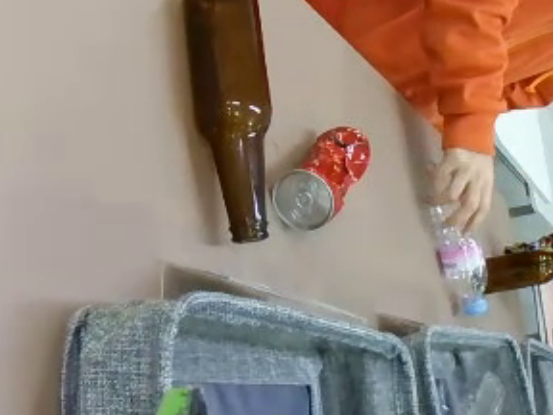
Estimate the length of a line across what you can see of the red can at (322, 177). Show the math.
Physical size ≈ 4.8 cm
Opposite edges: (302, 159), (345, 198)
Size in pixels = √((345 - 302)² + (198 - 159)²) = 58 px
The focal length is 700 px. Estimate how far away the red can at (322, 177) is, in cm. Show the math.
Distance from the camera = focal length · physical size / size in pixels = 700 · 4.8 / 58 = 57.9 cm
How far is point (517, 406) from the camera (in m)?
0.796
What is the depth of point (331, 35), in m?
0.720
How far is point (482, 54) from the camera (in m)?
0.848
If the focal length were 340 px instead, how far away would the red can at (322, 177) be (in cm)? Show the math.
Distance from the camera = focal length · physical size / size in pixels = 340 · 4.8 / 58 = 28.1 cm
